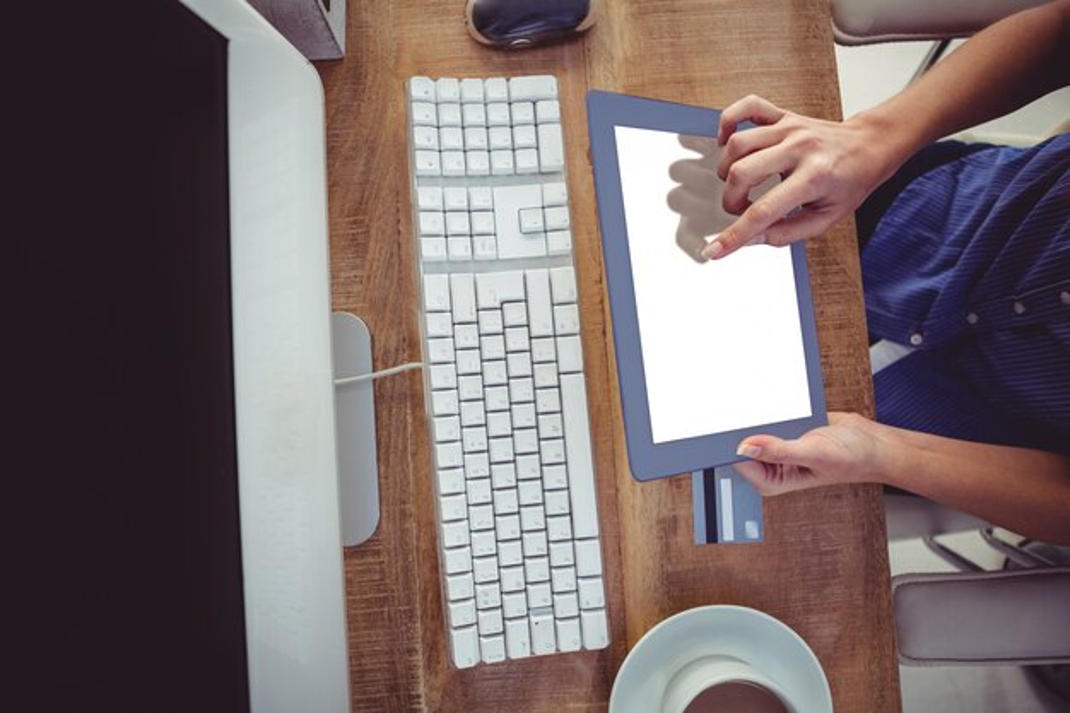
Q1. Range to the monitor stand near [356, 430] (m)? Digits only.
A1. 0.791

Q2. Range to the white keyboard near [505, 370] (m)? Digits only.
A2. 0.773

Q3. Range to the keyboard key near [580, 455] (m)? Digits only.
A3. 0.775

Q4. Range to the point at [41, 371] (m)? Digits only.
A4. 0.512

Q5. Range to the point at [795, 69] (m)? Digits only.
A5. 0.867

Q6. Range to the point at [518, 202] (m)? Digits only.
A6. 0.786

